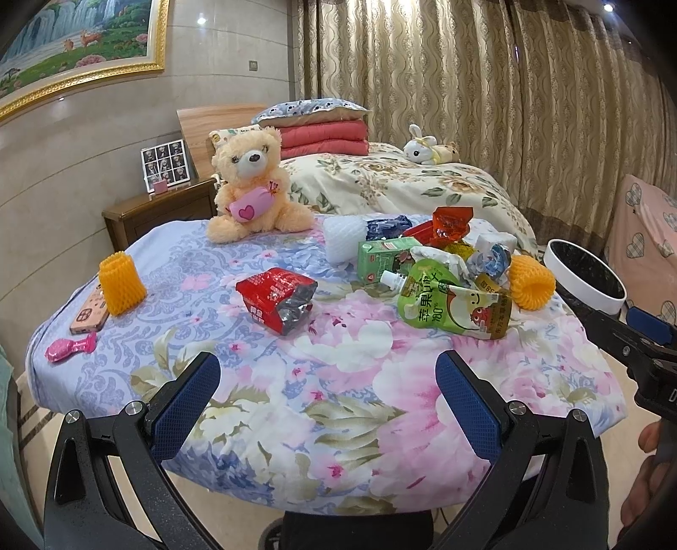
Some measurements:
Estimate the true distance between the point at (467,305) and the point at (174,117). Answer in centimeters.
about 169.8 centimeters
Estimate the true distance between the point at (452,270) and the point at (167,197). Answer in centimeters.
about 115.1 centimeters
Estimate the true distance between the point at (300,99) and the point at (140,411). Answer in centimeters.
about 246.3 centimeters
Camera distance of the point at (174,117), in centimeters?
about 114.6 centimeters
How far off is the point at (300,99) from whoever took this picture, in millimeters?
about 1909 millimeters
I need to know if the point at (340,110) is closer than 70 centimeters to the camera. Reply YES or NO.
NO
